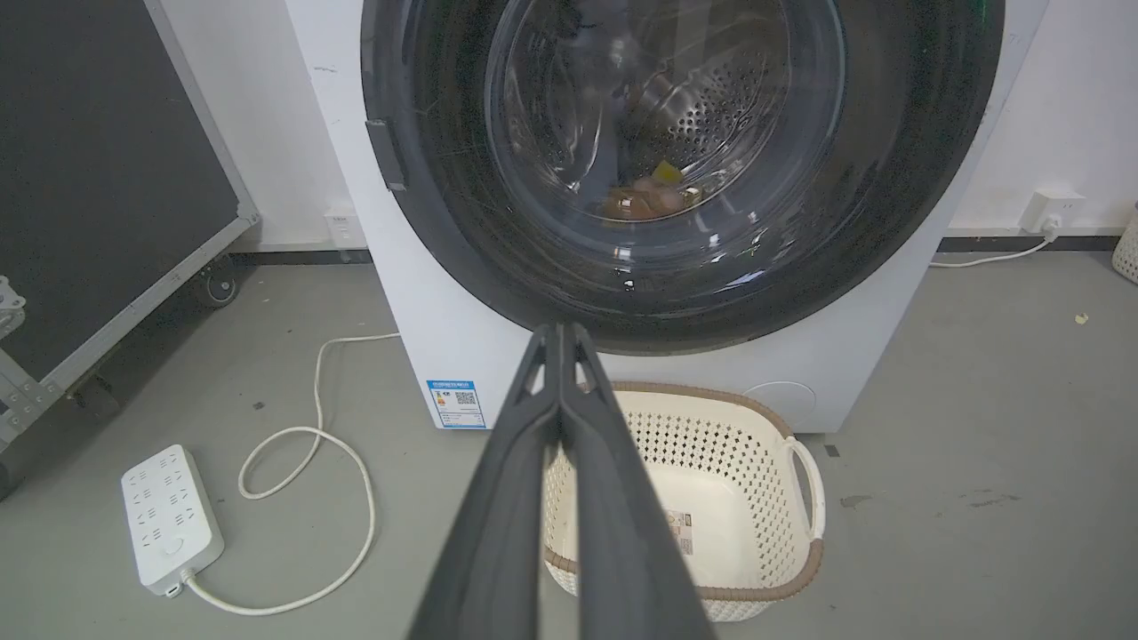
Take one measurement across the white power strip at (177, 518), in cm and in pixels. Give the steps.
Physical size ~ 11.5 cm
Edge pixels: (131, 535), (210, 507)
Apparent size = sqrt((210 - 131)**2 + (535 - 507)**2) = 84 px
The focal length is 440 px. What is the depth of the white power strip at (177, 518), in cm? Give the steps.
Depth = focal length * physical size / apparent size = 440 * 11.5 / 84 = 60.2 cm
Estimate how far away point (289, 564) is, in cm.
57.2
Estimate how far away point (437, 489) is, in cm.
64.6
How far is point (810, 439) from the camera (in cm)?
67.4
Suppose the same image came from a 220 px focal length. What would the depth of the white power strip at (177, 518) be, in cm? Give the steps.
Depth = focal length * physical size / apparent size = 220 * 11.5 / 84 = 30.1 cm
